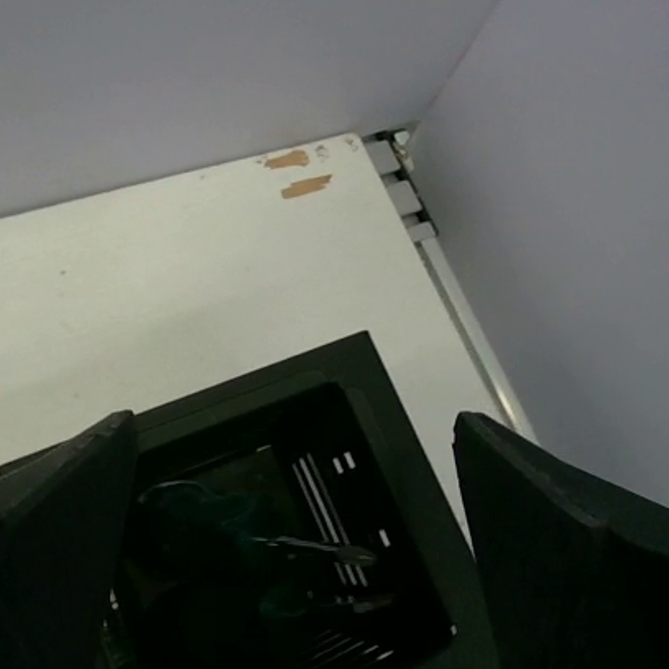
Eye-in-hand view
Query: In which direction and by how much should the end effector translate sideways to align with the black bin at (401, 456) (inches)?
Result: right 1.2
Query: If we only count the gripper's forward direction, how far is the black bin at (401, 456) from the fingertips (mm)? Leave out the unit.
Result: 12
